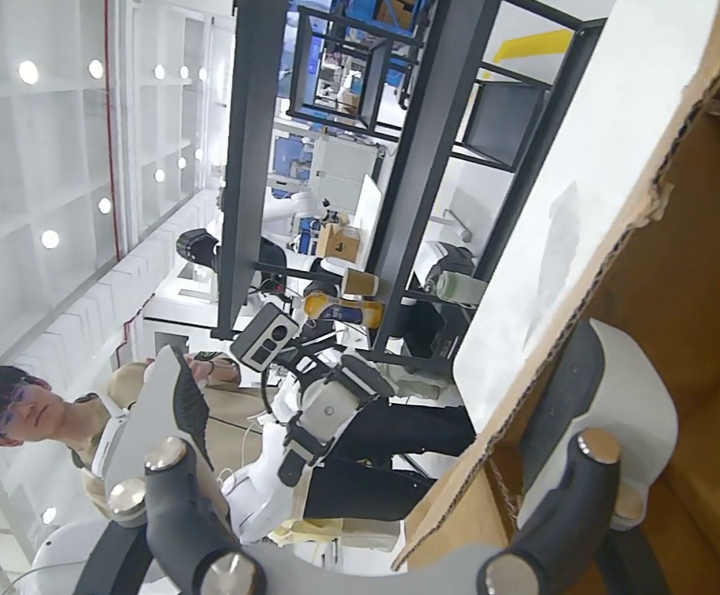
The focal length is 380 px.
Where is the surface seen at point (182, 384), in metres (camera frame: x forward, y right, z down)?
(0.103, -0.047, 0.024)

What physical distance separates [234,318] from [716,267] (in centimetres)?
77.3

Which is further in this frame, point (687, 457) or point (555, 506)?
point (687, 457)

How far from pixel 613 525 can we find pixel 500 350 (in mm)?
505

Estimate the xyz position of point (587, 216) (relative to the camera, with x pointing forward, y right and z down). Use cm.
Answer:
(41.8, 25.7, -8.8)

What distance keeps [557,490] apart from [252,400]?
3.538 feet

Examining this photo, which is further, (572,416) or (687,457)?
(687,457)

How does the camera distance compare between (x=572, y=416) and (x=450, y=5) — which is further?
(x=450, y=5)

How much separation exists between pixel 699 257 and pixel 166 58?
19.855ft

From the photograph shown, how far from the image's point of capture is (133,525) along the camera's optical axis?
7.5cm

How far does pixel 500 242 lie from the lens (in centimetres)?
106.8

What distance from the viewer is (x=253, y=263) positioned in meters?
0.932

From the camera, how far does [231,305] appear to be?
2.517 feet

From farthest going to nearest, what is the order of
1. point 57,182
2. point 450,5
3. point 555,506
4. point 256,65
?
point 57,182 → point 450,5 → point 256,65 → point 555,506

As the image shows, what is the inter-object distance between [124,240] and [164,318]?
1.141 m

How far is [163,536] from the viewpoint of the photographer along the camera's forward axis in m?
0.064

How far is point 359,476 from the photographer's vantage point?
103.7 cm

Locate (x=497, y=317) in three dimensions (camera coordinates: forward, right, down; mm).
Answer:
(575, 207, 39)

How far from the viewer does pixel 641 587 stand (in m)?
0.065

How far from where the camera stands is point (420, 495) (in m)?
1.076

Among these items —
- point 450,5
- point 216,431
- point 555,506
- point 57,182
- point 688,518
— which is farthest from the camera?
point 57,182

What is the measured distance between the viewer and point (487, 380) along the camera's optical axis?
569 mm

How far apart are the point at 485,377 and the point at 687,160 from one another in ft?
1.506
